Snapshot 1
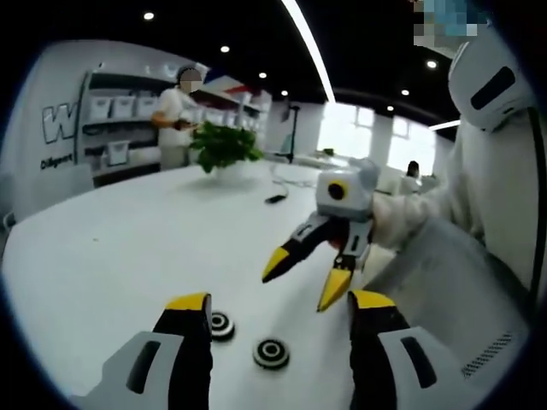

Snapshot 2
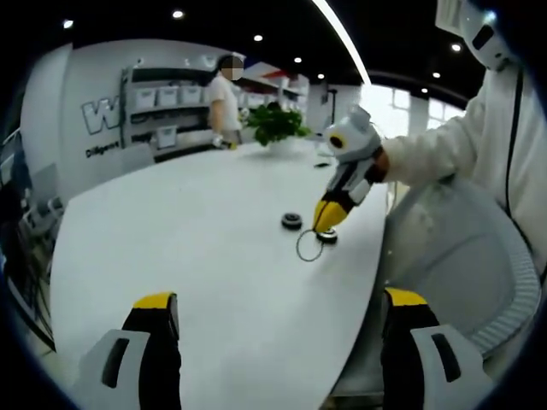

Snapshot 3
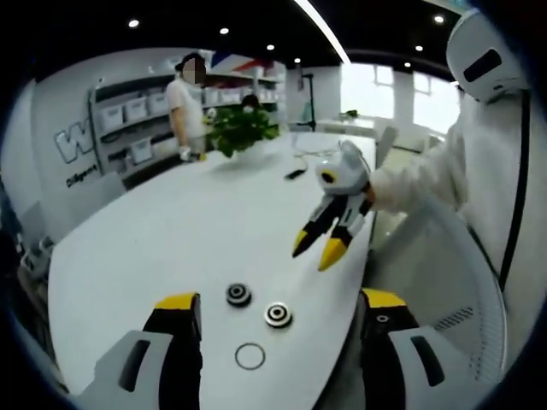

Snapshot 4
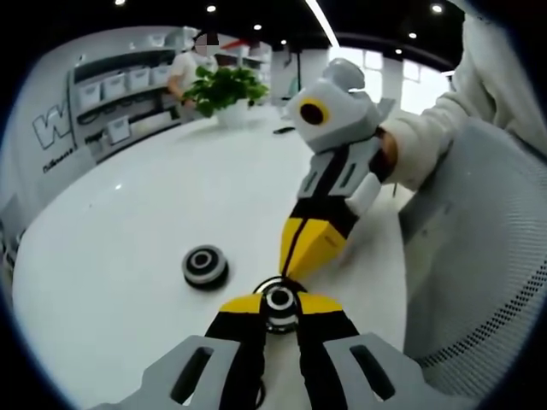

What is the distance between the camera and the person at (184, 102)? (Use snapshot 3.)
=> 105.6 centimeters
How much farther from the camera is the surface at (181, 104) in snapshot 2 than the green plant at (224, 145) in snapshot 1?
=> 101.8 centimeters
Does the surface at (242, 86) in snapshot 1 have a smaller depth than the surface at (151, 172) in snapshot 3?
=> no
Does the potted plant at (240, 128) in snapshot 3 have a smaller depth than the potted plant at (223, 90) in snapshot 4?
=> no
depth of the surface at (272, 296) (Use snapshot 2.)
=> 22.2 centimeters
